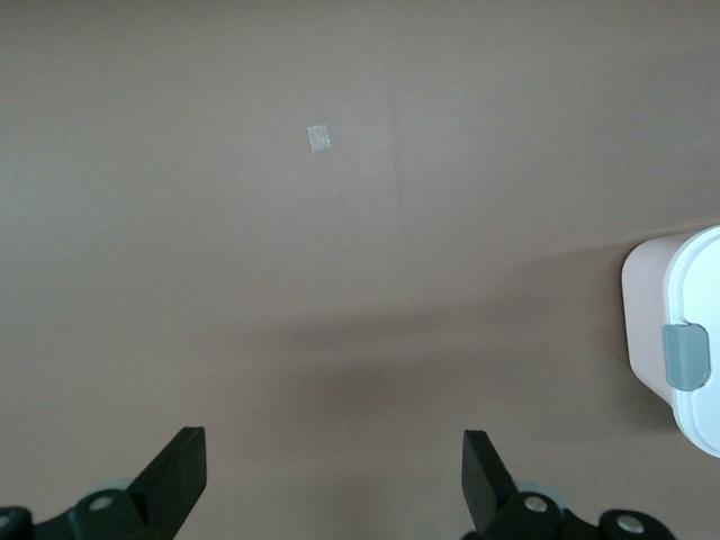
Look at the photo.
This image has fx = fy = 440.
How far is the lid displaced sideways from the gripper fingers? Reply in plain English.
For the lid: 0.320 m to the right.
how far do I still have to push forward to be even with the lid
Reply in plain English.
It's 0.244 m.
